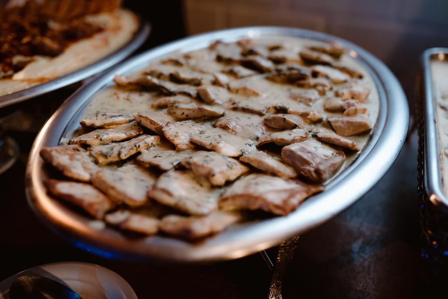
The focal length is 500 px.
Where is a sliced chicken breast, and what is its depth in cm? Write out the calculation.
Position in the image: (267, 194)
Edges: (221, 196), (321, 189)
Size in the image = √((321 − 221)² + (196 − 189)²) = 100 px
Real size ≈ 10.3 cm
Depth = focal length × real size ÷ size in the image = 500 × 10.3 ÷ 100 = 51.5 cm
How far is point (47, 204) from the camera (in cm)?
49.7
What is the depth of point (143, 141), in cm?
58.7
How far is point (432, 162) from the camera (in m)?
0.57
